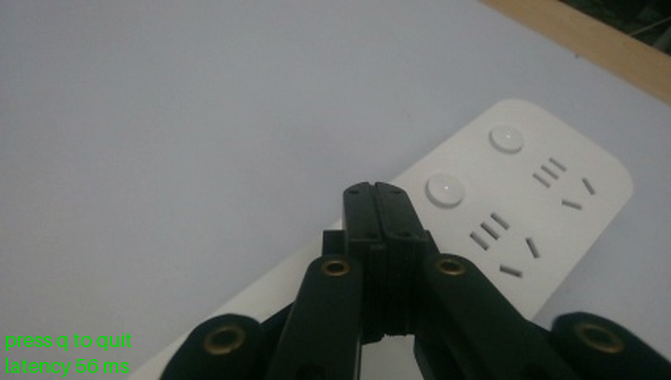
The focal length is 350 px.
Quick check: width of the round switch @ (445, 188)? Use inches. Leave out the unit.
0.6
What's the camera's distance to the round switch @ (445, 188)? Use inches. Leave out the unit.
5.3
